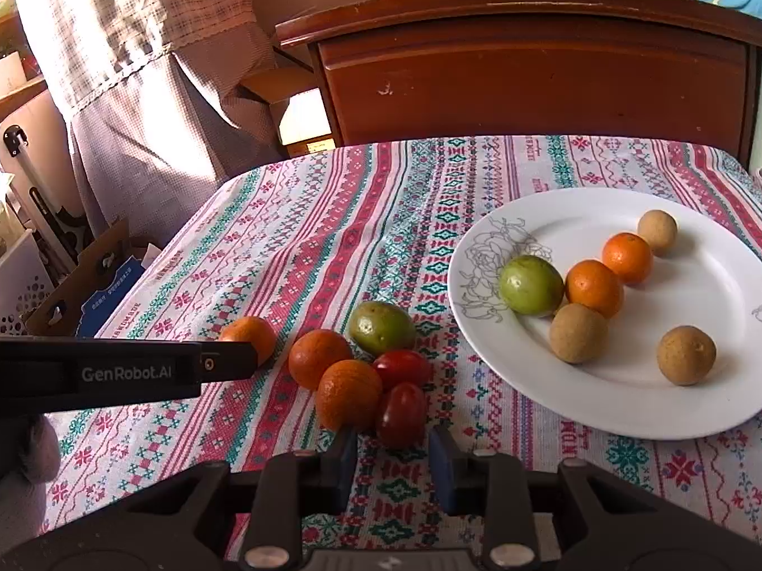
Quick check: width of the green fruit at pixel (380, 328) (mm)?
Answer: ~31mm.
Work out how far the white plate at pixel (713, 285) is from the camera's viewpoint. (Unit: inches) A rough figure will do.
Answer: ~8in.
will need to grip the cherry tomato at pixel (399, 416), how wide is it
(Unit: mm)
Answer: ~21mm.
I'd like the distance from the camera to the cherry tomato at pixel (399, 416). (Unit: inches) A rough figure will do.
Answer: ~7in.
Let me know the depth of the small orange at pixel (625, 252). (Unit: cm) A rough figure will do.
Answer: ~20cm.
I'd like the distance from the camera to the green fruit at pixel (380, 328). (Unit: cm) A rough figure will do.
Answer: ~20cm.
